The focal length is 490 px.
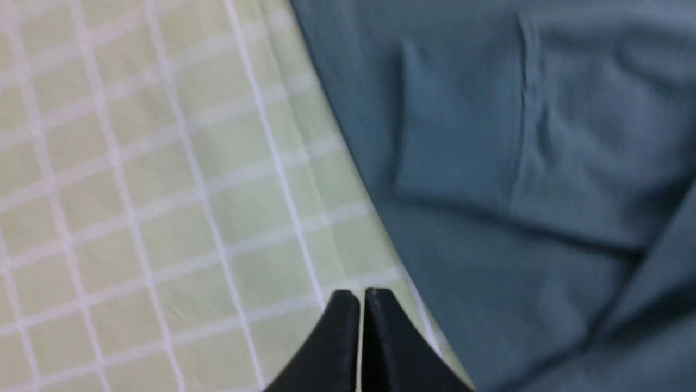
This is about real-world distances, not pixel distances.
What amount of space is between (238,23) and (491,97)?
141mm

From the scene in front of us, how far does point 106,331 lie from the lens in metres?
0.283

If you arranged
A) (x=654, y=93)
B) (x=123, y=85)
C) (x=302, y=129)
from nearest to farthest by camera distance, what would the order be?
(x=654, y=93), (x=302, y=129), (x=123, y=85)

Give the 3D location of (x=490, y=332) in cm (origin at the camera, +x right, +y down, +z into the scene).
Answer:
(6.5, 6.1, 22.9)

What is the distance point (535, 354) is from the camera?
22.4 cm

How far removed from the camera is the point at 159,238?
27.5 cm

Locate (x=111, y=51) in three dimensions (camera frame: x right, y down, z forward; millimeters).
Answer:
(-139, -88, 288)

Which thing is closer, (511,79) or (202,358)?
(511,79)

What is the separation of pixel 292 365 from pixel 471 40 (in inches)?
7.79

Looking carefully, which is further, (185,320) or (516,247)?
(185,320)

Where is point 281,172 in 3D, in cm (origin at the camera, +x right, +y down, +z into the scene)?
(-3.6, -1.6, 25.7)

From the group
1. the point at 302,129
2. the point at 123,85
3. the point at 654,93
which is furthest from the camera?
the point at 123,85

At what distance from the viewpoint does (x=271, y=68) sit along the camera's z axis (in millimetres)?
262

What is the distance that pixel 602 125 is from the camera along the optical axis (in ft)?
0.716

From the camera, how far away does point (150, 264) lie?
0.276 m

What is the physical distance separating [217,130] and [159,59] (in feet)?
0.186

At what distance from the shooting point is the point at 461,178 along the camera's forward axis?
0.234 meters

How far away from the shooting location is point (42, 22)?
0.992 feet

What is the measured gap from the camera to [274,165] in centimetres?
25.8

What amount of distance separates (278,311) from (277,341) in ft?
0.052

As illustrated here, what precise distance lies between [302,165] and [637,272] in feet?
0.533

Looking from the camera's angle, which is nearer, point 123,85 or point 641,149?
point 641,149

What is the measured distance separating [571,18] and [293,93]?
136mm
